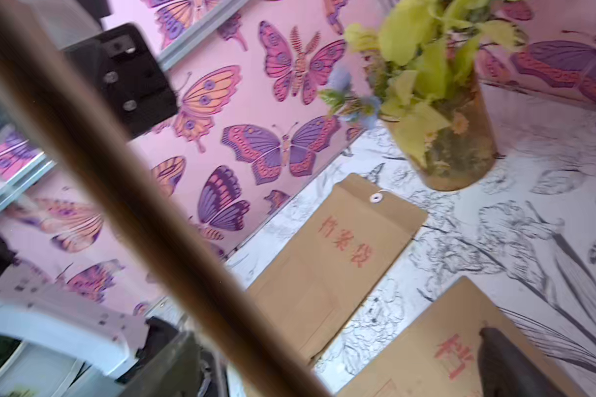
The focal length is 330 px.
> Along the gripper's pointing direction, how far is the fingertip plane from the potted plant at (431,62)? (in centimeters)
41.1 cm.
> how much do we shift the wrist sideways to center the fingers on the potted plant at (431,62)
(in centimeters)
Right: 12.9 cm.
